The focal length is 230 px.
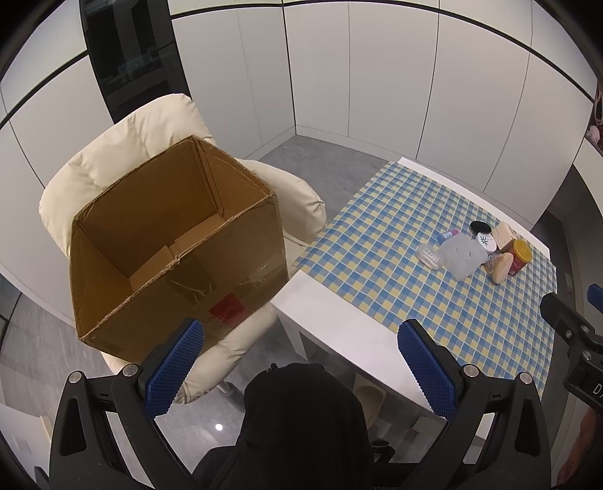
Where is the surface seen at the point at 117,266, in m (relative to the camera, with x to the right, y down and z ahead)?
(-0.406, 0.026, 0.396)

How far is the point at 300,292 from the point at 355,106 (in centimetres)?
128.9

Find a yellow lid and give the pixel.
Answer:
(521, 256)

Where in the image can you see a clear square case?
[462, 257]

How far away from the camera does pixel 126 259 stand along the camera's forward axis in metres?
0.411

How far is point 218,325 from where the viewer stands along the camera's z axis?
340 mm

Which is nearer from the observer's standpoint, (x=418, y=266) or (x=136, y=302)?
(x=136, y=302)

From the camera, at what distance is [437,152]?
3.495 feet

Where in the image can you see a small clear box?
(430, 256)

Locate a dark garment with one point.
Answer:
(301, 414)

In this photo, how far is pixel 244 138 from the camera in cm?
122.7

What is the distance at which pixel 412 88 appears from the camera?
86.9 cm

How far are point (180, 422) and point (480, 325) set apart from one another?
0.972 metres

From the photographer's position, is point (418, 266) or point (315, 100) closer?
point (418, 266)

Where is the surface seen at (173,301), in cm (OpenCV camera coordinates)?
(-14.3, 5.3, 23.1)

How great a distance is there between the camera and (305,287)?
0.376m

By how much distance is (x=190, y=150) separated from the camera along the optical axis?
38.8 cm

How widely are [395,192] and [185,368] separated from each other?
0.532 metres

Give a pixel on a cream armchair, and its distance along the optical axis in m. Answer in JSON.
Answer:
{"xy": [124, 150], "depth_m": 0.415}

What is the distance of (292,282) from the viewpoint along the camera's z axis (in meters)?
0.383

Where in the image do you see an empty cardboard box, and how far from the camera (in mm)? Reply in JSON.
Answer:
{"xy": [176, 241], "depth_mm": 494}

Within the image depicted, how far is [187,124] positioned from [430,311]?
2.212 ft

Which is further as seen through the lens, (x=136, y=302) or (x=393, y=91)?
(x=393, y=91)
